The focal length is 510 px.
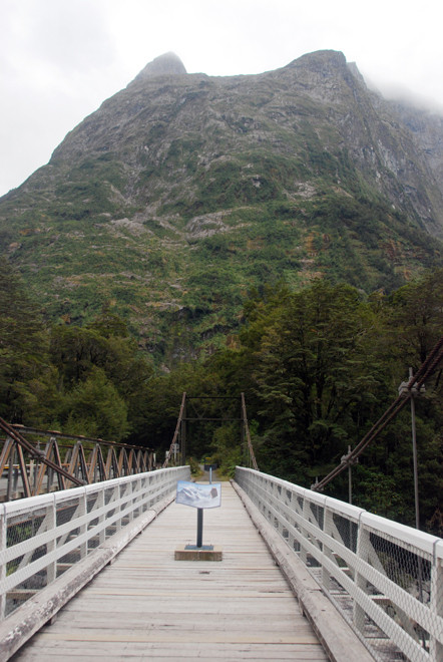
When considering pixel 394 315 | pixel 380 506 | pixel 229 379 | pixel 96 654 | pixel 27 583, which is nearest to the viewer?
pixel 96 654

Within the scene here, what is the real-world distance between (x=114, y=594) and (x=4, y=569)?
1600 millimetres

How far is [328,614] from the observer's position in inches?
155

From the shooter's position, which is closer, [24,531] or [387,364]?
[24,531]

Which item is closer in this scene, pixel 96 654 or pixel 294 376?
pixel 96 654

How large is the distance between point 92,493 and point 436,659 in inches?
183

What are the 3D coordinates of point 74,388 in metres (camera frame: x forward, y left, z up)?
(44.91, 12.94, -5.08)

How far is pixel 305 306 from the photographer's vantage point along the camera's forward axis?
29.5 m

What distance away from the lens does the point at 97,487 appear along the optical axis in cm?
605

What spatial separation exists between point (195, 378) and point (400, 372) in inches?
1344

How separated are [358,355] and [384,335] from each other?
272cm

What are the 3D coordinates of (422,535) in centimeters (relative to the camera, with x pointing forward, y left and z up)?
(271, -107, -108)

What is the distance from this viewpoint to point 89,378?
45.7 m

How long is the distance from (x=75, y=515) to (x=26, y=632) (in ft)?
6.30

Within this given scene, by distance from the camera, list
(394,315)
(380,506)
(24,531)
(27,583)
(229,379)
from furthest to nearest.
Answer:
(229,379), (394,315), (380,506), (27,583), (24,531)

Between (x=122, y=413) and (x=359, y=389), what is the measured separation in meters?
23.2

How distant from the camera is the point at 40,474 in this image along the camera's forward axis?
31.8 feet

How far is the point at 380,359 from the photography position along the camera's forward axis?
30375 mm

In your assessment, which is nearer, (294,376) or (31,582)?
(31,582)

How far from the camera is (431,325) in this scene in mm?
27234

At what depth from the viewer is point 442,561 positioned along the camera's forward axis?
2467mm

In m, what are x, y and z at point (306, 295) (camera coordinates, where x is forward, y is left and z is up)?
(30.66, -5.09, 2.14)

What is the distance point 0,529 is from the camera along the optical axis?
137 inches
